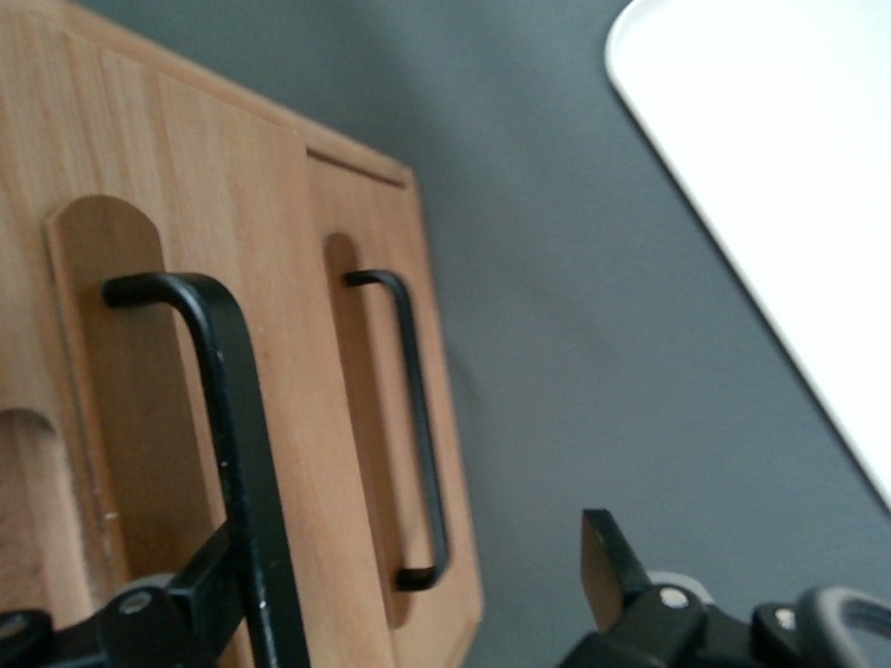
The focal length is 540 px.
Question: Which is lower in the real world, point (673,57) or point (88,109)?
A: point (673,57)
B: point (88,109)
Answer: A

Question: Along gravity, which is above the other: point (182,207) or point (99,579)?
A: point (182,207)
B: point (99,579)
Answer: B

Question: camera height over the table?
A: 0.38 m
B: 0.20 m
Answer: A

